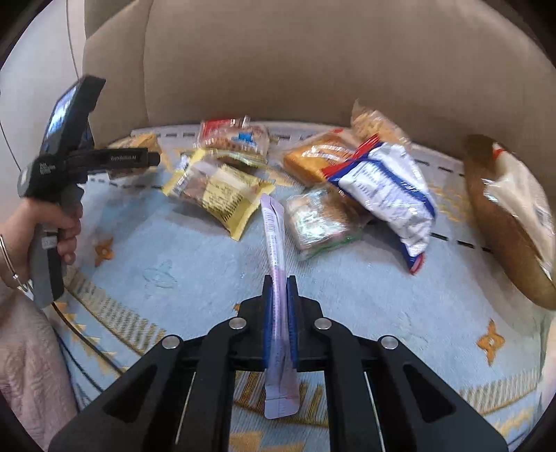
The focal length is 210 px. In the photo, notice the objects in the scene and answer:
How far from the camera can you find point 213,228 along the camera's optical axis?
19.7cm

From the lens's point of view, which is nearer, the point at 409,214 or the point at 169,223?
the point at 409,214

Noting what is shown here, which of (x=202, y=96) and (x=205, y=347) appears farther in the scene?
(x=202, y=96)

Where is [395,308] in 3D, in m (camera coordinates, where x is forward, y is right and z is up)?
(0.136, 0.089, -0.057)

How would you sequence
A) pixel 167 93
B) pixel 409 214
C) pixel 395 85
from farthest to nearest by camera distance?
pixel 167 93
pixel 395 85
pixel 409 214

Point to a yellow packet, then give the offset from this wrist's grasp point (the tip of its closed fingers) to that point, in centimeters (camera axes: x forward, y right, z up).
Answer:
(222, 195), offset (5.4, -5.0, 7.0)

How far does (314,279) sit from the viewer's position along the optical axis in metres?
0.158

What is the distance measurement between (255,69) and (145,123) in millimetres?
261

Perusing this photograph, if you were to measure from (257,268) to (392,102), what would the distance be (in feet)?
0.901

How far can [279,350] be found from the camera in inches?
3.53

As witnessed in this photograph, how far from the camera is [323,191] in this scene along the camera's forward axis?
18.6 centimetres

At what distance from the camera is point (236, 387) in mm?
108

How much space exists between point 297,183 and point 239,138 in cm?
8.1

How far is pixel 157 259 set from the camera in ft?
0.579

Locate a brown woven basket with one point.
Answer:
(500, 229)

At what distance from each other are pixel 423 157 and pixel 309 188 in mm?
190

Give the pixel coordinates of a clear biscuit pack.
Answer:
(320, 223)

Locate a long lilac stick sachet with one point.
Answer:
(276,264)

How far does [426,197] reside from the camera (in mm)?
145

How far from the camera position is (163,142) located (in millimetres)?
315

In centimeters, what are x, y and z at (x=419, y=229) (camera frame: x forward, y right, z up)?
(14.3, 11.3, 0.3)
